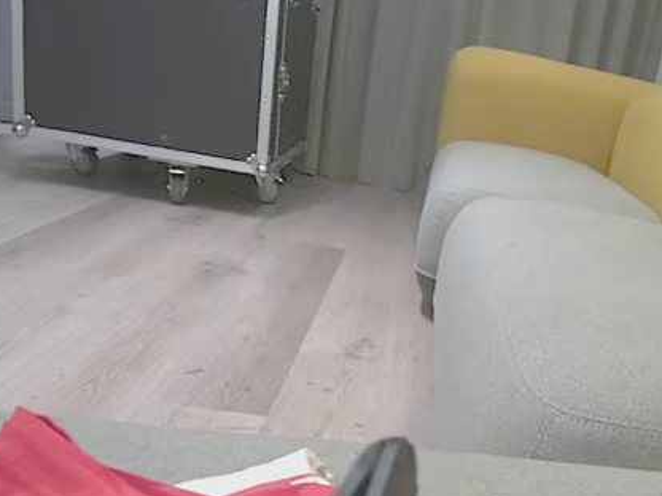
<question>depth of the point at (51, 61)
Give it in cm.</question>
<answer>265.7 cm</answer>
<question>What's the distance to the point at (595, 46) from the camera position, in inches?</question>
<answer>138.0 in</answer>
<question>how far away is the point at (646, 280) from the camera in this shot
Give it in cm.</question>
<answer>93.2 cm</answer>
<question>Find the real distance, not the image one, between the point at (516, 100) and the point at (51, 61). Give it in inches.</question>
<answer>55.2 in</answer>
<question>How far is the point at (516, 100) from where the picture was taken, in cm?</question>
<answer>277.8 cm</answer>
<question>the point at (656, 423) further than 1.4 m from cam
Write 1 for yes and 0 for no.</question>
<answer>0</answer>
